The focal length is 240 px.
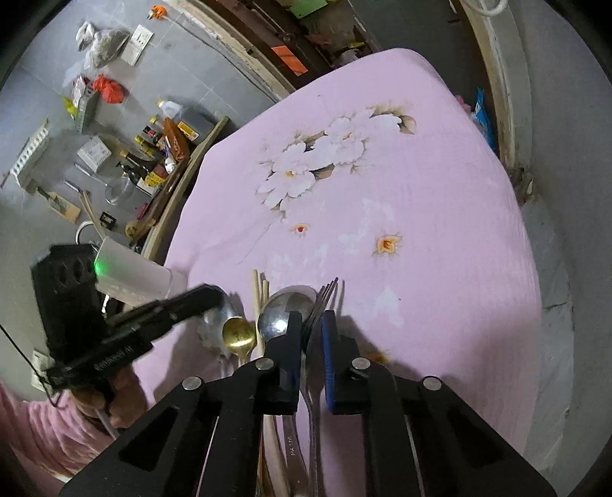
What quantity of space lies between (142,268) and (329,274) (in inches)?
9.47

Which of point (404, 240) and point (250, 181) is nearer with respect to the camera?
point (404, 240)

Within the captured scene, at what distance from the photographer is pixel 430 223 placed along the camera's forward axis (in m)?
0.12

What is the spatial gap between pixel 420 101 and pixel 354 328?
0.21 meters

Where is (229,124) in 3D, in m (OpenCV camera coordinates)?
(-0.298, -0.507, 0.756)

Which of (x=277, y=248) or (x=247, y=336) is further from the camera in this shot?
(x=277, y=248)

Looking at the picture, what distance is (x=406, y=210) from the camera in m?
0.13

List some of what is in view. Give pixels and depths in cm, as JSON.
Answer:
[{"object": "chopsticks", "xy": [257, 291], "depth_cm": 17.5}]

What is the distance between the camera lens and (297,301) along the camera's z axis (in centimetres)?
14.2

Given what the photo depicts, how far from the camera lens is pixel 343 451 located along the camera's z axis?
0.09m

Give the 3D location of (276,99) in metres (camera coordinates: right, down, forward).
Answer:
(-0.106, -0.544, 0.668)

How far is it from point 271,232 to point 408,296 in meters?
0.13

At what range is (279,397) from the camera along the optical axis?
0.07 m

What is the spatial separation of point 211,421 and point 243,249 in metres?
0.18

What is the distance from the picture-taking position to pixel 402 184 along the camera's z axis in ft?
0.46

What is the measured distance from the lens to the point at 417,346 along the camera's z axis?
9.5 cm

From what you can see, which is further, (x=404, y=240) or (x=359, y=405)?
(x=404, y=240)

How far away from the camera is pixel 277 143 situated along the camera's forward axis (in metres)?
0.30
